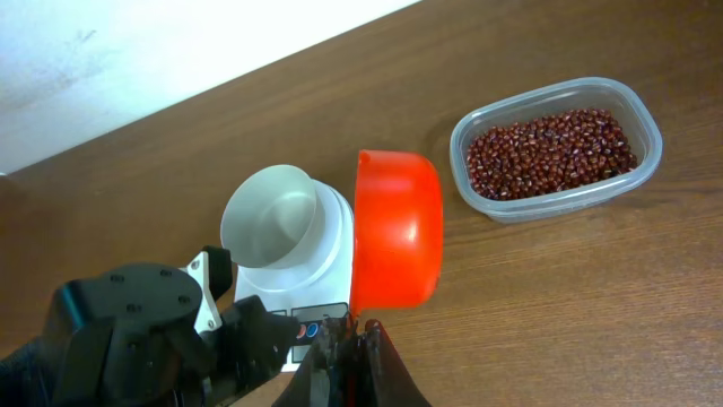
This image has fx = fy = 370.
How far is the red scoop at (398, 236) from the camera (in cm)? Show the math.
Physical span ≈ 4.4 cm
Endpoints: (396, 307), (401, 152)
Apparent span = sqrt((401 - 396)^2 + (307 - 152)^2) = 155 px
Depth = focal length * physical span / apparent span = 370 * 4.4 / 155 = 10.5 cm
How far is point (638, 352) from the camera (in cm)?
29.1
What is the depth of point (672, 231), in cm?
31.9
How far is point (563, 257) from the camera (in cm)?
34.3
